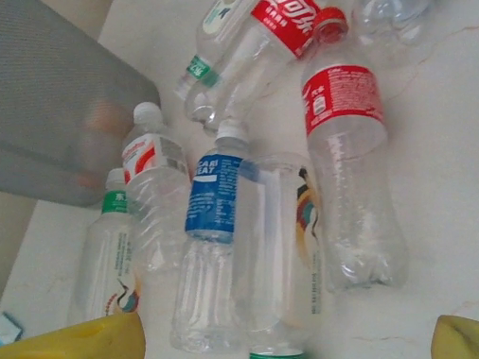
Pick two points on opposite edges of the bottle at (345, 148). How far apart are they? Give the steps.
Real span ≈ 5.7 cm
Edge pixels: (310, 154), (385, 143)
Span in pixels = √((385 - 310)² + (154 - 143)²) = 76 px
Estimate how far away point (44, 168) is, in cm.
40.6
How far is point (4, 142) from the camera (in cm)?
35.7
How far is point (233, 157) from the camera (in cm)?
32.4
